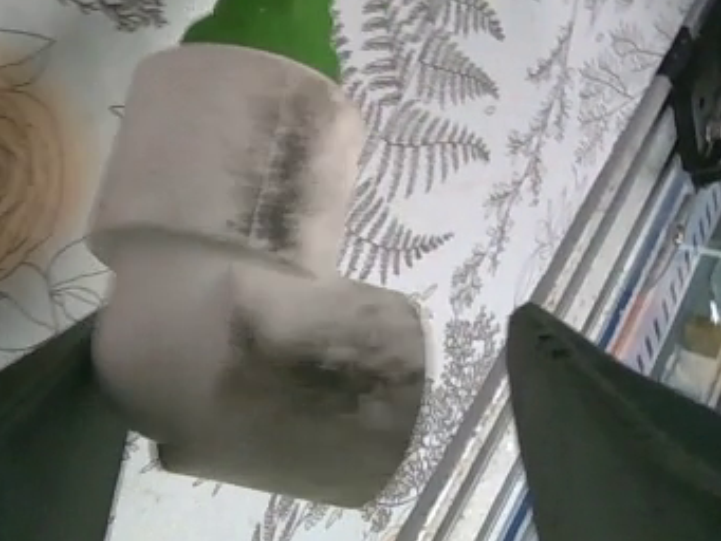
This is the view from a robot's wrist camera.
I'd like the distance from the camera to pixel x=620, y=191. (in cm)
From the viewpoint of this photo, pixel x=620, y=191 is 34.6 cm away.
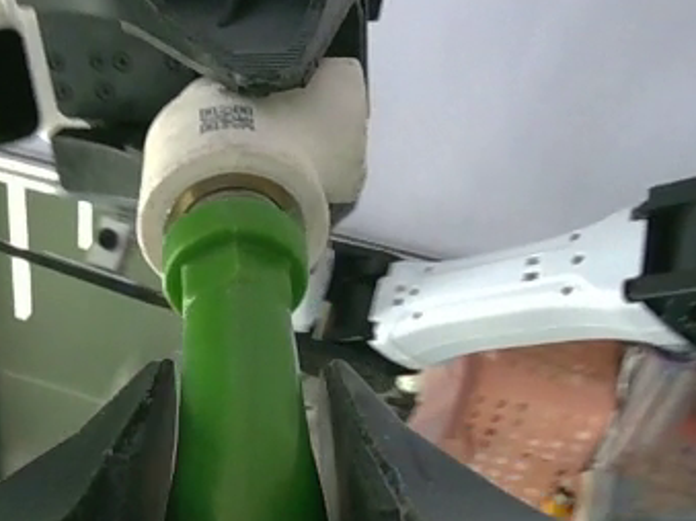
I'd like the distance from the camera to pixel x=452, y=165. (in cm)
From the viewpoint of this photo, pixel x=452, y=165 is 76.7 cm away.
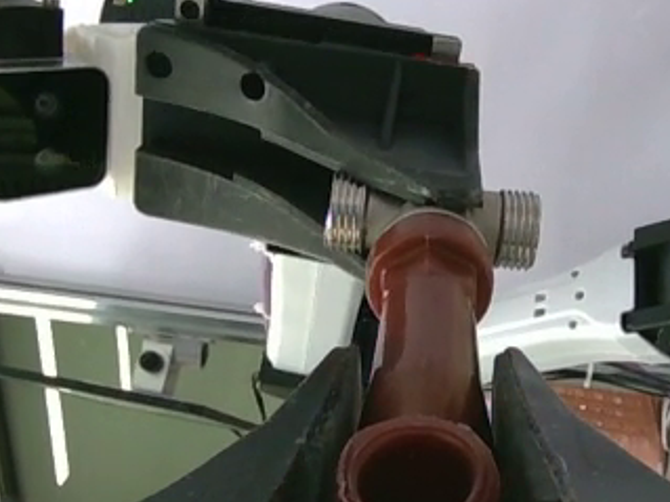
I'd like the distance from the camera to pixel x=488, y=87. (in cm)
From the viewpoint of this photo, pixel x=488, y=87 is 74.1 cm away.
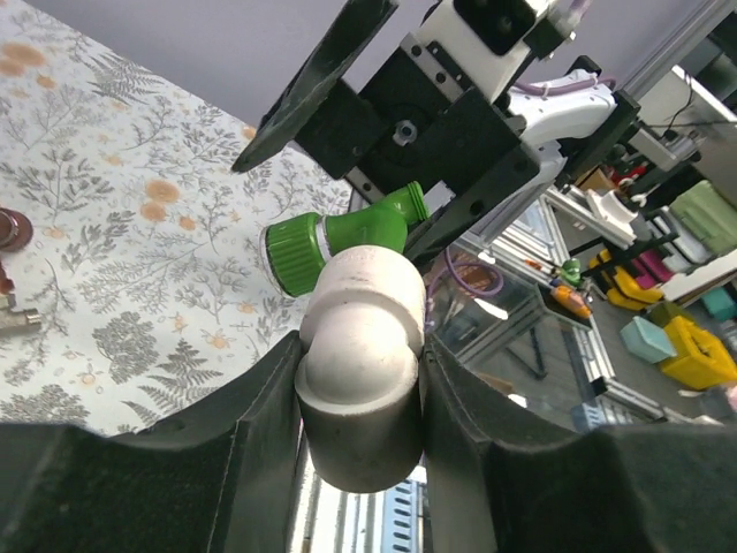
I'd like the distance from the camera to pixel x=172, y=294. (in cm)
From the viewpoint of this photo, pixel x=172, y=294 is 47.0 cm away.
